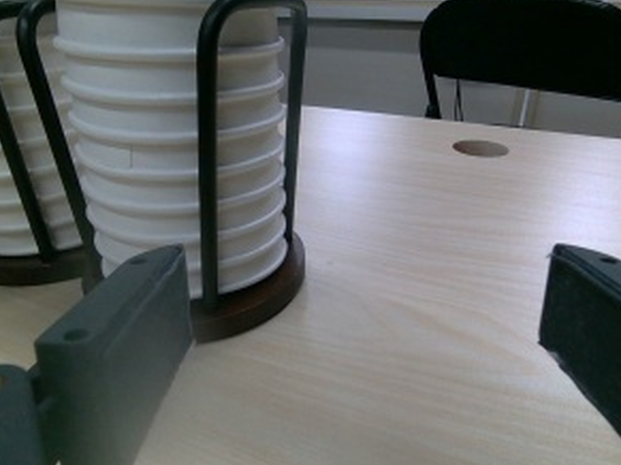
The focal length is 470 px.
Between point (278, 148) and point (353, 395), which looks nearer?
point (353, 395)

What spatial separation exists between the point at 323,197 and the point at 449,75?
0.826 m

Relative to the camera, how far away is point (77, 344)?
0.212 feet

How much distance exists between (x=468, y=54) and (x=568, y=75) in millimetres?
203

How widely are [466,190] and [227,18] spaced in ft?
0.780

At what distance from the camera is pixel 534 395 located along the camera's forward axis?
0.169 meters

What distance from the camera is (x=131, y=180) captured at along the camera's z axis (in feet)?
0.574

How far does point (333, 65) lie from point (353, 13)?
0.182 m

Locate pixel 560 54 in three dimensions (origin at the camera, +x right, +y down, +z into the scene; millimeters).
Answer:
(452, -322, 825)

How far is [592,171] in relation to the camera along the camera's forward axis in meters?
0.368

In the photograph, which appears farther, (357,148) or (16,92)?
(357,148)

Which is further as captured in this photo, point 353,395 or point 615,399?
point 353,395

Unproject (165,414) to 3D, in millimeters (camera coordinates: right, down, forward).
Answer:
(-52, 65, 166)

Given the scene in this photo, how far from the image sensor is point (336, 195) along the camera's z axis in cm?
33.4

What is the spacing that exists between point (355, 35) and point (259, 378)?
157.8cm

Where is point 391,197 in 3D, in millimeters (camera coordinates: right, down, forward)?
(58, -25, 330)

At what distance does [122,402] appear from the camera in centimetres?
7.1

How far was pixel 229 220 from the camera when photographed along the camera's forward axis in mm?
189

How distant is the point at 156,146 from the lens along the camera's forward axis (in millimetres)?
168

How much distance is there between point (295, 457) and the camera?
150 millimetres

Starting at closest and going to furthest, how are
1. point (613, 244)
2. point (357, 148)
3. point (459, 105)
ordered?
point (613, 244) < point (357, 148) < point (459, 105)

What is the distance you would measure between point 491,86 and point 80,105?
148.6 centimetres

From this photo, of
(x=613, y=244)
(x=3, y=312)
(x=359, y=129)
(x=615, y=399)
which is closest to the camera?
(x=615, y=399)
